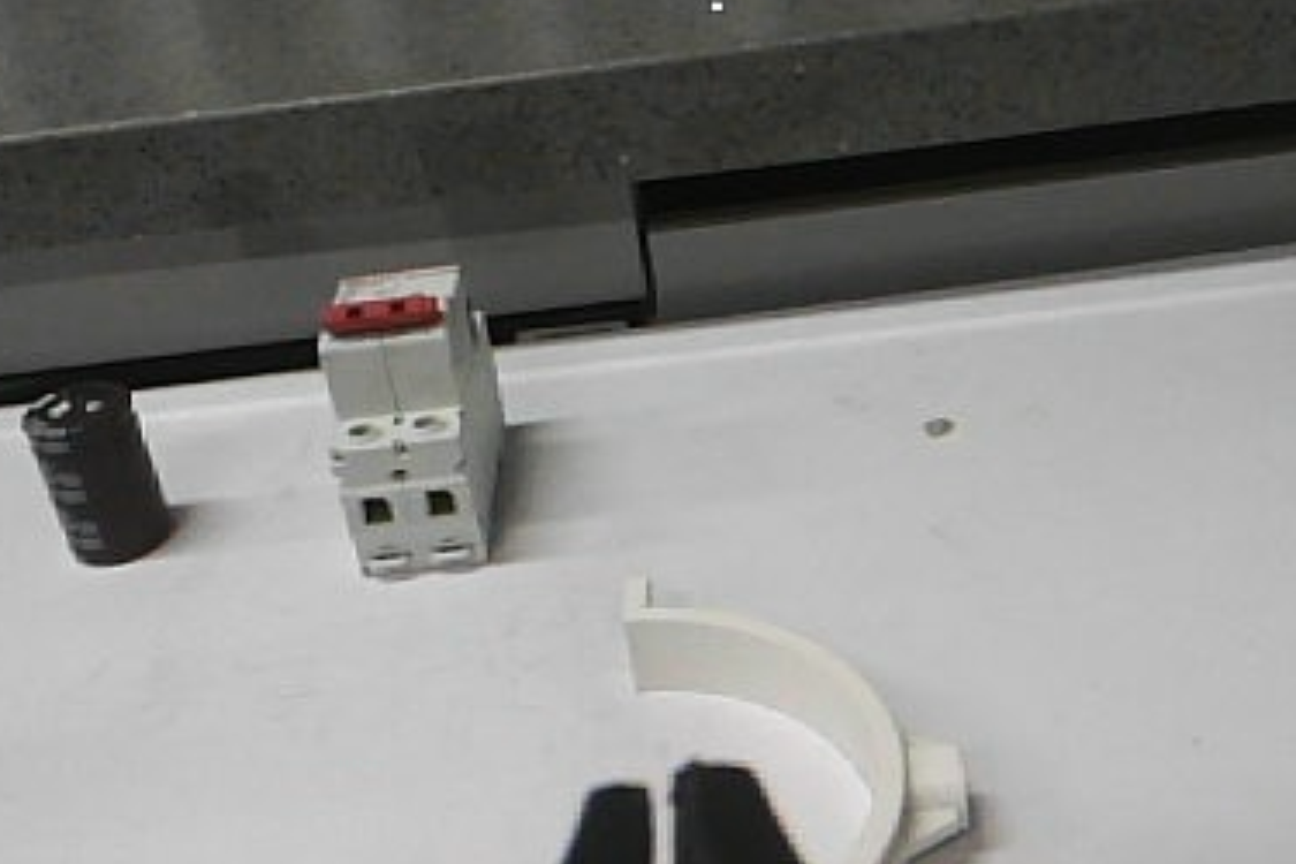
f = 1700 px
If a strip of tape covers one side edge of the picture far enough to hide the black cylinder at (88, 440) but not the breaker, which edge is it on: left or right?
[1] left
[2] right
1
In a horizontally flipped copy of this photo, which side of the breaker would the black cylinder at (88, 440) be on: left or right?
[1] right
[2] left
1
